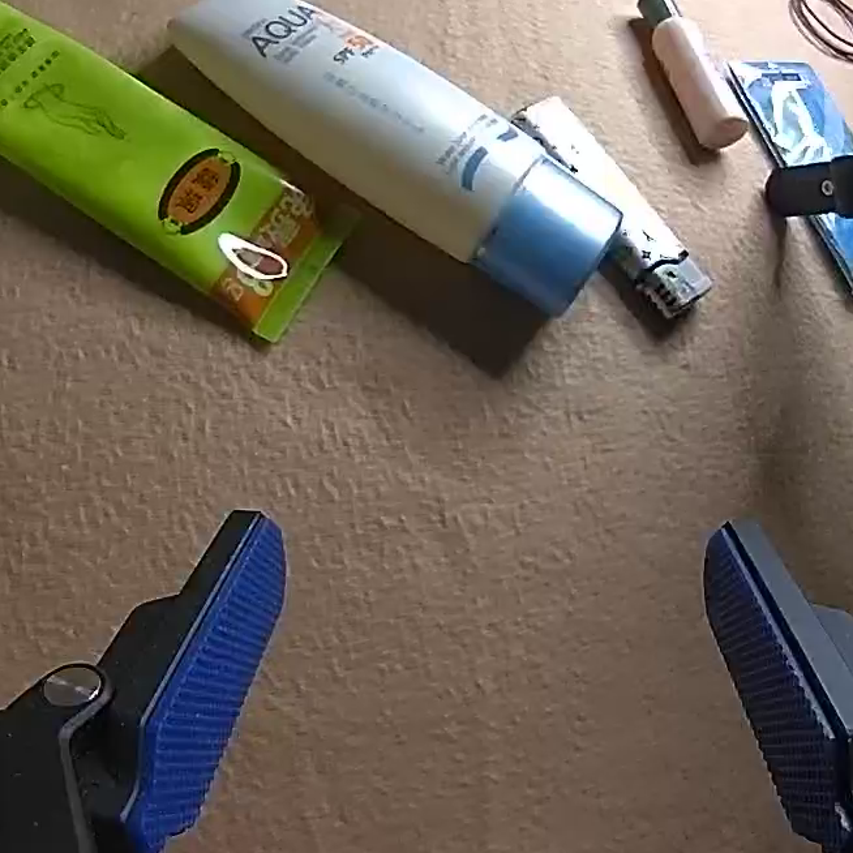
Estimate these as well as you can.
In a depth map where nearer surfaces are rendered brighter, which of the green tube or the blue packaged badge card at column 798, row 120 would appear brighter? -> The green tube
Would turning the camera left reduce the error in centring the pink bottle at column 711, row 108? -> No
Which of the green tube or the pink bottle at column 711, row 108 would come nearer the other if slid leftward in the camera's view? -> The pink bottle
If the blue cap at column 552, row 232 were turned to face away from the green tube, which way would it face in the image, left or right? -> Right
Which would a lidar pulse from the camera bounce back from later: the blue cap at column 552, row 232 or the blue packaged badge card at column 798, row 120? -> The blue packaged badge card
